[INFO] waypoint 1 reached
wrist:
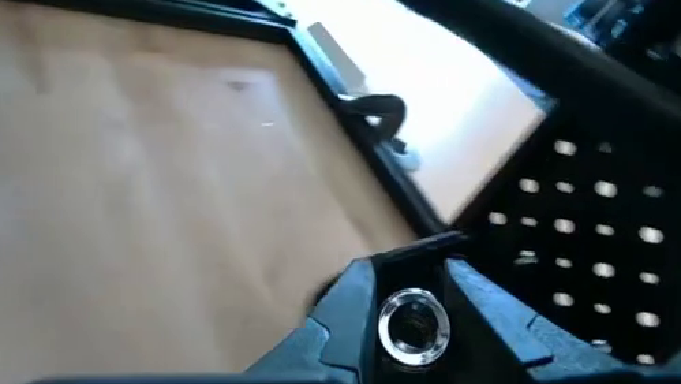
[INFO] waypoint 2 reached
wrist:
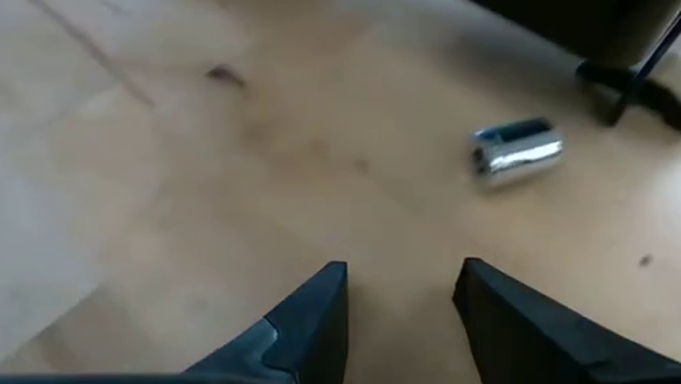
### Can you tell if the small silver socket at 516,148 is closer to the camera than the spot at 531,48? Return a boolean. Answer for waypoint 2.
true

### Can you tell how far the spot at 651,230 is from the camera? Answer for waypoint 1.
Somewhere near 167 millimeters.

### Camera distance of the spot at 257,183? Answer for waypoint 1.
Roughly 331 millimeters from the viewpoint.

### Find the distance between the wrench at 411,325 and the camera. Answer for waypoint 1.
About 92 millimeters.

